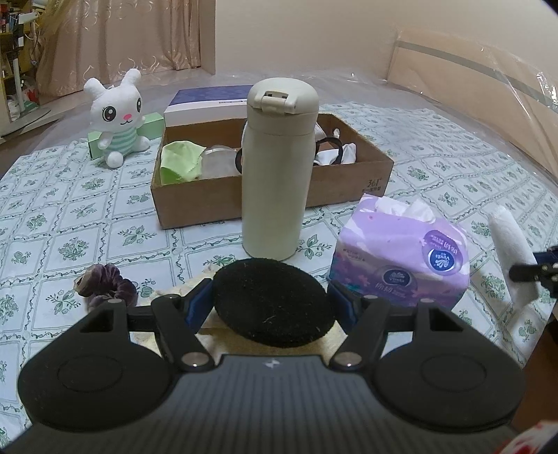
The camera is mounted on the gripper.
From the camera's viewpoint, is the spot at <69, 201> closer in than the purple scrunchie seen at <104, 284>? No.
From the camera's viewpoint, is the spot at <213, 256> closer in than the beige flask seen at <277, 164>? No.
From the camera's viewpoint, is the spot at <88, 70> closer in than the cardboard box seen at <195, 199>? No.
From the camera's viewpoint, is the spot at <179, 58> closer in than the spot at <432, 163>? No.
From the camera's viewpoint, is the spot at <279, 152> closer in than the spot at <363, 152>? Yes.
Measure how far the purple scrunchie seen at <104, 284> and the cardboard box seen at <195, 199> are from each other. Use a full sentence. As the crow flies, the purple scrunchie seen at <104, 284> to the cardboard box seen at <195, 199> is 5.6 in.
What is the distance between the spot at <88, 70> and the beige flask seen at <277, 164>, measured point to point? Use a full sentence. Measured point to point, the spot at <88, 70> and the beige flask seen at <277, 164> are 83.9 in apart.
